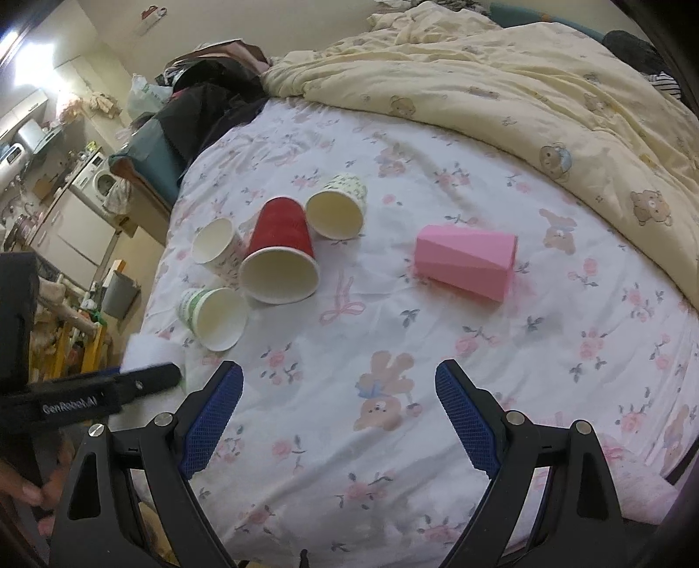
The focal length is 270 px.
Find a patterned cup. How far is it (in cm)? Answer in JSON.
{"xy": [339, 212], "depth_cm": 30.1}
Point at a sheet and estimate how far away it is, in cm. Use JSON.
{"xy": [350, 437], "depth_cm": 20.9}
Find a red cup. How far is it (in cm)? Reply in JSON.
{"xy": [280, 258], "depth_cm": 26.0}
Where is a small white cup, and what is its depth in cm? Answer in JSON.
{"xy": [216, 247], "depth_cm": 30.2}
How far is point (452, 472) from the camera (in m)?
0.165
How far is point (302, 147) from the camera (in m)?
0.484
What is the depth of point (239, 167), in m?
0.516
